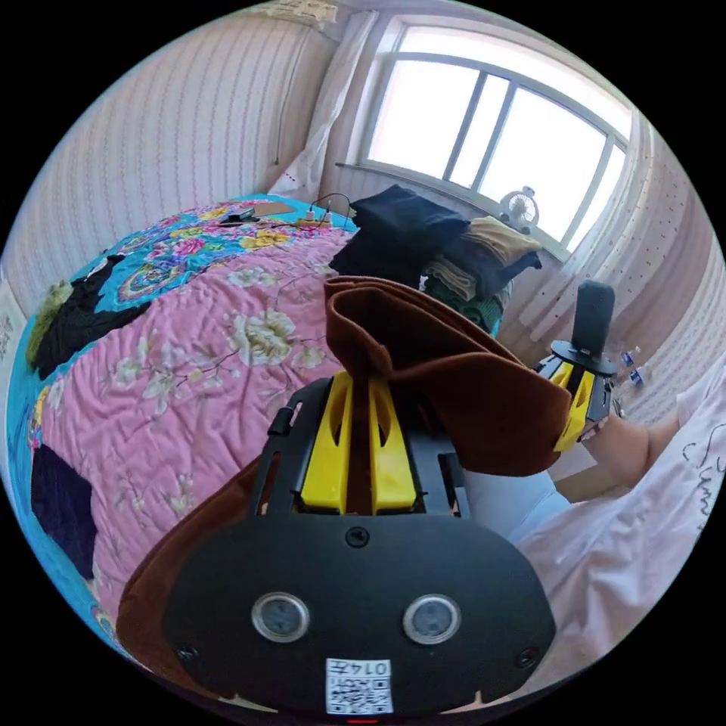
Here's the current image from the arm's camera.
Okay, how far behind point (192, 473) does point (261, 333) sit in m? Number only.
0.221

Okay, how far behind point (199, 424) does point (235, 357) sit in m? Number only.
0.111

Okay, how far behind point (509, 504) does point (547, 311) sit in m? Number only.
0.860

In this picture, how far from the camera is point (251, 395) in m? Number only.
0.393

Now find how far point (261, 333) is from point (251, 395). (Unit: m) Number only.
0.173

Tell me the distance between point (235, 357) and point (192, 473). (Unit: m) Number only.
0.265

